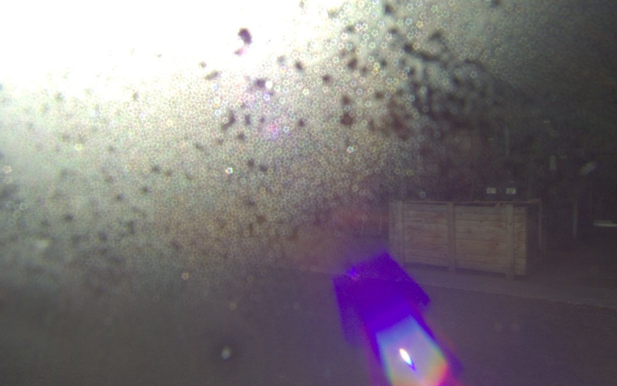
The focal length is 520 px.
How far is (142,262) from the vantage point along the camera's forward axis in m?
8.62

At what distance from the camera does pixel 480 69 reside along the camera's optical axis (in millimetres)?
16121

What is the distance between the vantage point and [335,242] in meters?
11.2

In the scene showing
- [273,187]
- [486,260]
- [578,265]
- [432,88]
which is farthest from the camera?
[432,88]

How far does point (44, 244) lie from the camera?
10.4 m

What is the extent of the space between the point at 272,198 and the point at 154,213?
12.3ft

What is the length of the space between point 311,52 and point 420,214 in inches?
278

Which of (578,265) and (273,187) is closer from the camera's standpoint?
(578,265)

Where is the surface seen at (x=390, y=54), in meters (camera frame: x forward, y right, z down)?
(15.17, 2.42, -3.92)

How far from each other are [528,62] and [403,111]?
752 cm

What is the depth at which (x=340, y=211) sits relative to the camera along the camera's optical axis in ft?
40.9

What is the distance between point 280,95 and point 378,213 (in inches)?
409

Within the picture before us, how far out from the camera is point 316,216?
1469 cm

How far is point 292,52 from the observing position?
41.6ft

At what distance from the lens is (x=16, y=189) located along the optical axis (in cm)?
1385

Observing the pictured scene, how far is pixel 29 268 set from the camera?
26.0ft

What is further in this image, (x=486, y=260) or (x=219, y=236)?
(x=219, y=236)

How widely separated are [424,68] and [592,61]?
462cm

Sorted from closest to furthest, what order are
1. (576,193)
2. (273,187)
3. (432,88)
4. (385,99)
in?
1. (576,193)
2. (273,187)
3. (385,99)
4. (432,88)

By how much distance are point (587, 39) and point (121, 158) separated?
1168 cm

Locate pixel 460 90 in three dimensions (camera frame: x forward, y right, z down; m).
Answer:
(18.00, 5.27, -3.41)

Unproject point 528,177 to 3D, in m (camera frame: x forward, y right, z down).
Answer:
(9.98, 4.18, -0.29)

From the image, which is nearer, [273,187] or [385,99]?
[273,187]
